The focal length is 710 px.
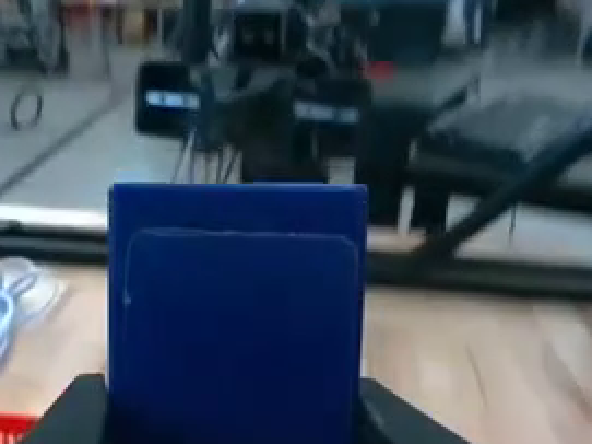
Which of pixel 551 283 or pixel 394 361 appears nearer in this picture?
pixel 394 361

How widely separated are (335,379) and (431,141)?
0.997 metres

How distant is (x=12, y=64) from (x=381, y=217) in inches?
183.93

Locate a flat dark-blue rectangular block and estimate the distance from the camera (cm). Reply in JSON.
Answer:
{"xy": [237, 401], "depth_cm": 9.3}

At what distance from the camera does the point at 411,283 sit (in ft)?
2.573

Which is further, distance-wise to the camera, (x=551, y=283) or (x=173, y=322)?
(x=551, y=283)

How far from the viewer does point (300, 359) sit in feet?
0.308

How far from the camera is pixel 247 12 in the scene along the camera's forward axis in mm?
569

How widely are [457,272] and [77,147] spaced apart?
12.321 ft

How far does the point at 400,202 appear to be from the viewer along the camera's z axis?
110.0 cm

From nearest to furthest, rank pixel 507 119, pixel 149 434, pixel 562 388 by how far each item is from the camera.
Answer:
pixel 149 434, pixel 562 388, pixel 507 119

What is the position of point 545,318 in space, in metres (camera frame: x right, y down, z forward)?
(0.245, 0.098, 0.744)

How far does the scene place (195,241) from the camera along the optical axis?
0.306ft

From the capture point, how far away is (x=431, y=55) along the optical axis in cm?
135.4

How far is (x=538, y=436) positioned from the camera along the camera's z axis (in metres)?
0.553

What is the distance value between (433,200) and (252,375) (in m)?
1.004

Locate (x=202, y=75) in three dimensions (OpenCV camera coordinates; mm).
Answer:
(-75, -115, 565)

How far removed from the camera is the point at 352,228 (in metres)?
0.096
